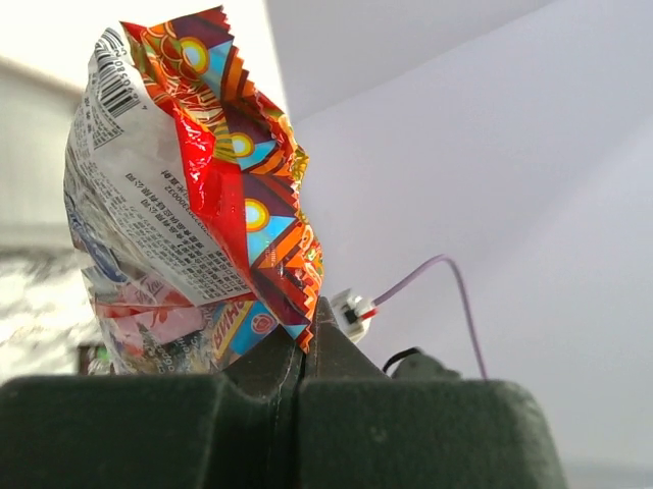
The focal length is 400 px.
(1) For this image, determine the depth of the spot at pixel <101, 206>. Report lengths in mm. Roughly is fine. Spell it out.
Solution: One hundred twenty-two millimetres.
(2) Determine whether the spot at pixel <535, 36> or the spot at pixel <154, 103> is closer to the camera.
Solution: The spot at pixel <154, 103>.
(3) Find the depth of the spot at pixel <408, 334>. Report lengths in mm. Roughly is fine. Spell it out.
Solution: Nine hundred forty-seven millimetres.
